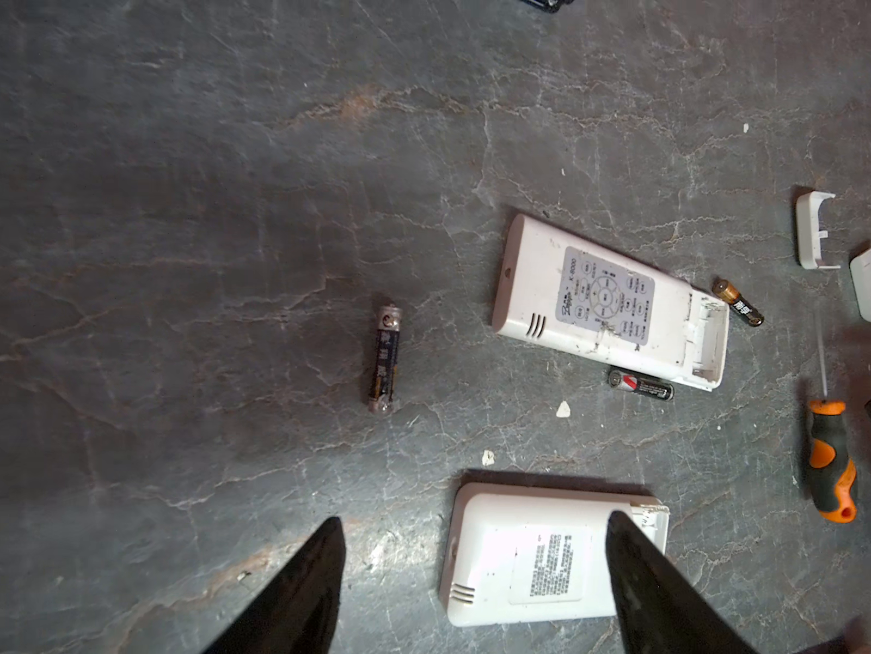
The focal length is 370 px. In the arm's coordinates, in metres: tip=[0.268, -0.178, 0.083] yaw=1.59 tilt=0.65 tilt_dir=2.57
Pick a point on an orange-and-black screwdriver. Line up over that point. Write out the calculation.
Orange-and-black screwdriver: pixel (829, 466)
Going straight down, the gripper lands at: (405, 457)
Gap right in the picture ≈ 0.303 m
Gap up in the picture ≈ -0.037 m
Picture right, in the arm's axes = (cos(yaw), sin(yaw)) = (cos(1.59), sin(1.59)) = (-0.019, 1.000)
Picture up, in the arm's axes = (-sin(yaw), cos(yaw)) = (-1.000, -0.019)
Move = gap right · picture right + gap up · picture up = 0.303 · (-0.019, 1.000) + (-0.037) · (-1.000, -0.019) = (0.031, 0.304) m
Target = tip + move = (0.268, -0.178) + (0.031, 0.304) = (0.299, 0.126) m
Length of the move = √(0.031² + 0.304²) = 0.306 m
Lined up to begin with (within 0.02 m)? 0.306 ≥ 0.02, so no
